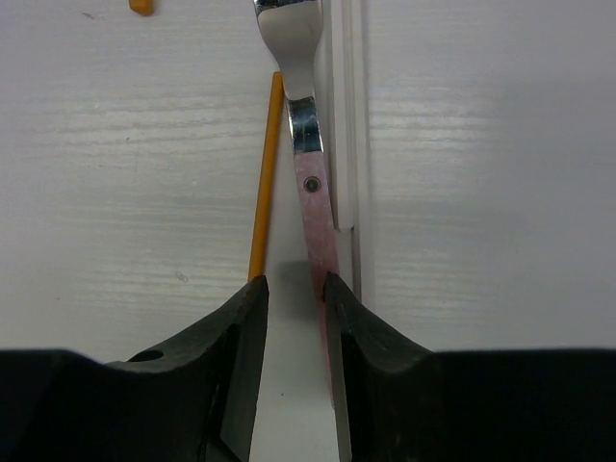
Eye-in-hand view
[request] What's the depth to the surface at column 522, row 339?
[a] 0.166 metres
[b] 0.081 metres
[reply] a
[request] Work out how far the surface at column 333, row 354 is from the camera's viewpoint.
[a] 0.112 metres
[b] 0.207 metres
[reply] a
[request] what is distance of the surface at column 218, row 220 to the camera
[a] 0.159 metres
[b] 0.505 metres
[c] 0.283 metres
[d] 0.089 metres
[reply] a
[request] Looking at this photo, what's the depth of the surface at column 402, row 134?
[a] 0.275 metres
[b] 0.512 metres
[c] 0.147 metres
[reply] c
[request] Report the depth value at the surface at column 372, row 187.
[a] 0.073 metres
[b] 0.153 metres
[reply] b
